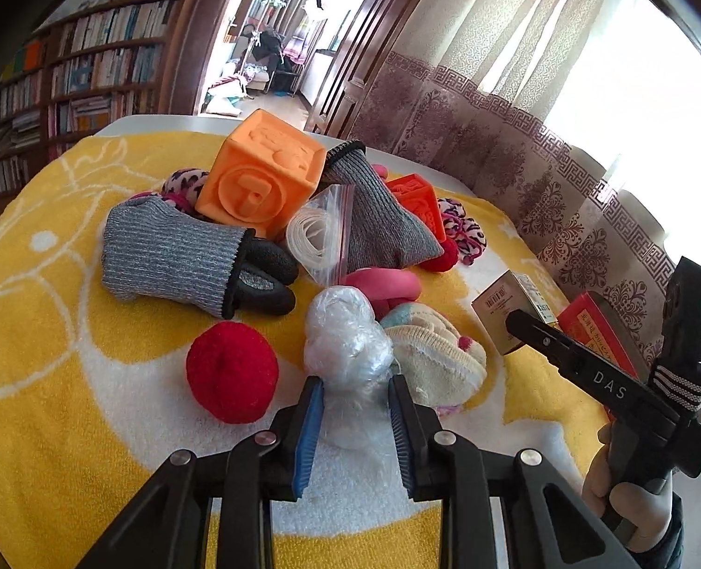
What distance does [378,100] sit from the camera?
818mm

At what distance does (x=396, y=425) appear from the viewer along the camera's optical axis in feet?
0.306

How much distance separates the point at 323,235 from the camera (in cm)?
16.1

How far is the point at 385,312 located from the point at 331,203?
70mm

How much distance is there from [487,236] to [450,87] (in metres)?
0.410

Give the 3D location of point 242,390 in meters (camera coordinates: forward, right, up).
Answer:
(0.096, -0.041, -0.039)

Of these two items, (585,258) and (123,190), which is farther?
(585,258)

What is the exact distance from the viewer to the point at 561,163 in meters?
0.462

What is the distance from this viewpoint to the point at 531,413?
0.180 m

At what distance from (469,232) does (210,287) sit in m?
0.288

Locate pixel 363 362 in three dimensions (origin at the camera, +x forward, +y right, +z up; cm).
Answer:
(11.4, 0.5, -3.2)

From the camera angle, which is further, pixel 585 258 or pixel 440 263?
pixel 585 258

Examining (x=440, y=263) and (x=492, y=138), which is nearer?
(x=440, y=263)

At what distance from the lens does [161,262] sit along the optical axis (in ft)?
0.369

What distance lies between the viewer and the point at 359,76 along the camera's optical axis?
1070mm

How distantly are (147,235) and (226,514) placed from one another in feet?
0.411

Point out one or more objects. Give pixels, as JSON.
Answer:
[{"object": "yellow towel", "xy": [50, 355]}, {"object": "crumpled clear plastic bag", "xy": [347, 350]}]

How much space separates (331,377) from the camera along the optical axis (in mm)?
115
